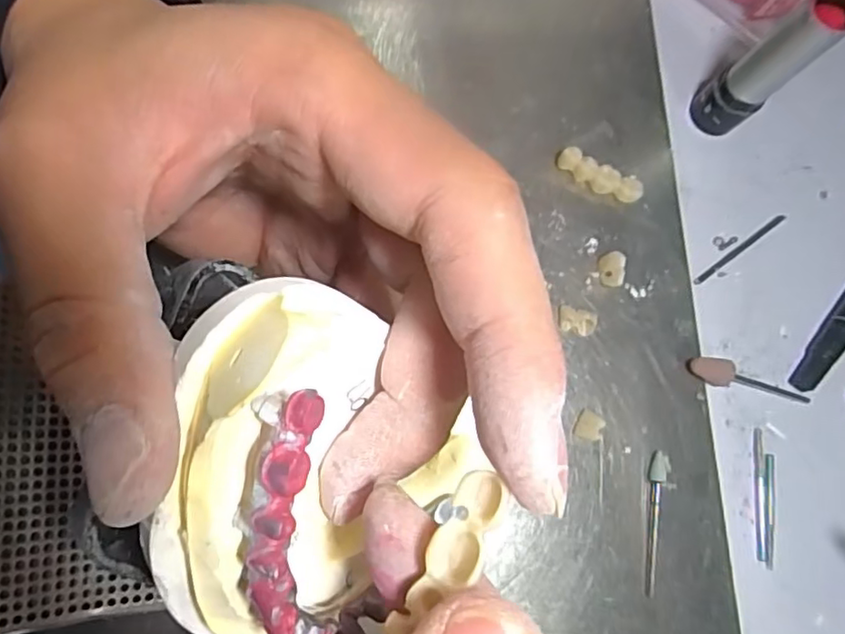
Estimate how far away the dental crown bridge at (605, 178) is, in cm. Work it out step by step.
Endpoints: (557, 156), (641, 198)
Actual size: about 3.5 cm
Size in pixels = sqrt((641 - 557)^2 + (198 - 156)^2) = 94 px
Focal length: about 620 px
Depth = focal length * actual size / size in pixels = 620 * 3.5 / 94 = 23.1 cm
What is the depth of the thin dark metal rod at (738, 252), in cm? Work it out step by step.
Endpoints: (694, 283), (783, 214)
Actual size: about 4.1 cm
Size in pixels = sqrt((783 - 694)^2 + (283 - 214)^2) = 113 px
Depth = focal length * actual size / size in pixels = 620 * 4.1 / 113 = 22.5 cm
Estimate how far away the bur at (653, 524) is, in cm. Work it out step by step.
Endpoints: (657, 450), (652, 597)
Actual size: about 4.9 cm
Size in pixels = sqrt((657 - 652)^2 + (597 - 450)^2) = 147 px
Depth = focal length * actual size / size in pixels = 620 * 4.9 / 147 = 20.7 cm
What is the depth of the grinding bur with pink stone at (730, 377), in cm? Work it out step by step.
Endpoints: (690, 373), (808, 396)
Actual size: about 4.2 cm
Size in pixels = sqrt((808 - 690)^2 + (396 - 373)^2) = 120 px
Depth = focal length * actual size / size in pixels = 620 * 4.2 / 120 = 21.7 cm
